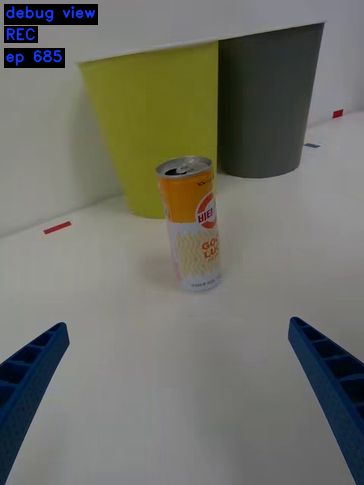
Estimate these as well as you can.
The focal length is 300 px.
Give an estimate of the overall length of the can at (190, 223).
13.7cm
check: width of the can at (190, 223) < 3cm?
no
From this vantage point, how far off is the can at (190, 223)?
27.4cm
